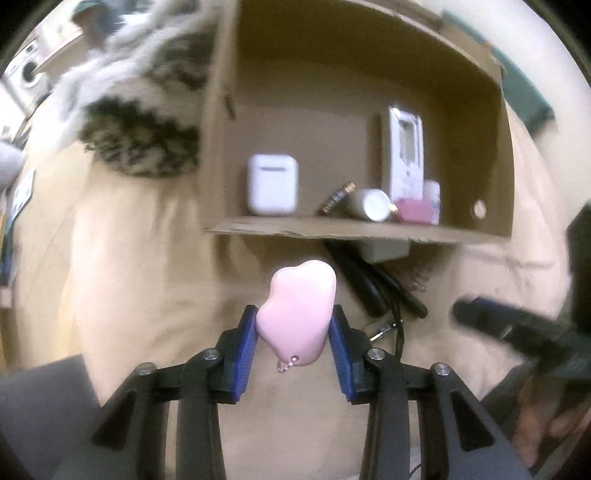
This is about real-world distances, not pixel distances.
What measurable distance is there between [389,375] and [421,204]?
0.188 m

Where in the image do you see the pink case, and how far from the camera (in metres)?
(297, 312), 0.105 metres

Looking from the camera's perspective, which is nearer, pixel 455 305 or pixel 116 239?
pixel 455 305

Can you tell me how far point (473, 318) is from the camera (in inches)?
3.72

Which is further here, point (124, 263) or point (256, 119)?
point (256, 119)

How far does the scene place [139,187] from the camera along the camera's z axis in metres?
0.190

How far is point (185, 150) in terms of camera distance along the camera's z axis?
18.9 cm

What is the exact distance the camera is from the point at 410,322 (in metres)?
0.196

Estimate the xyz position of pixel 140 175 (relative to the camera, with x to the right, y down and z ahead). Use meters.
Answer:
(-0.160, -0.079, 0.192)

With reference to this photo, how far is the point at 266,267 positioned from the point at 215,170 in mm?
94

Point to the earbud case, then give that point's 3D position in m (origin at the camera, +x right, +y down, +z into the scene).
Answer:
(272,189), at (-0.017, -0.052, 0.188)

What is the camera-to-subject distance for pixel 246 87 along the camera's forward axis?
0.597 ft

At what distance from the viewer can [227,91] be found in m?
0.132

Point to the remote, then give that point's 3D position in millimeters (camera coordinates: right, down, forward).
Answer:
[405,155], at (117, -99, 202)

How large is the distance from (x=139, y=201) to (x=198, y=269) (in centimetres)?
9.8

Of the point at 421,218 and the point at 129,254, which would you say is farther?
the point at 421,218

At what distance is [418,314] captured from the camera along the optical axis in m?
0.196

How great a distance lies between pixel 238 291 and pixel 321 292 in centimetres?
9.4

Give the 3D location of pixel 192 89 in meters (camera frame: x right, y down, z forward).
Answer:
(-0.088, -0.141, 0.147)

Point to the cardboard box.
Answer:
(495, 155)

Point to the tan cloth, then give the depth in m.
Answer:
(129, 277), 0.168 m

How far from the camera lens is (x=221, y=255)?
185 mm
